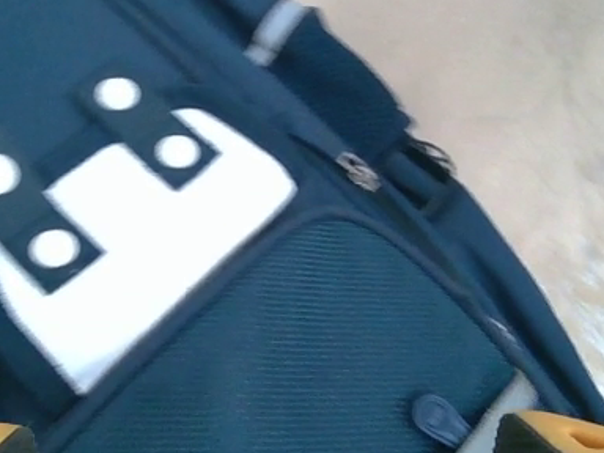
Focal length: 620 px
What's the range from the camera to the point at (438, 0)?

The point at (438, 0) has a depth from the camera of 15.7 inches.

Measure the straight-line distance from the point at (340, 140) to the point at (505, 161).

Measured point to point, the point at (340, 140) and the point at (505, 161) are 5.2 inches apart.

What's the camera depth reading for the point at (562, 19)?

Measured from the camera, the point at (562, 19) is 16.4 inches away.

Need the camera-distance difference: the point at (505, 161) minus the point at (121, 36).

The point at (505, 161) is more remote from the camera than the point at (121, 36) by 4.5 inches.

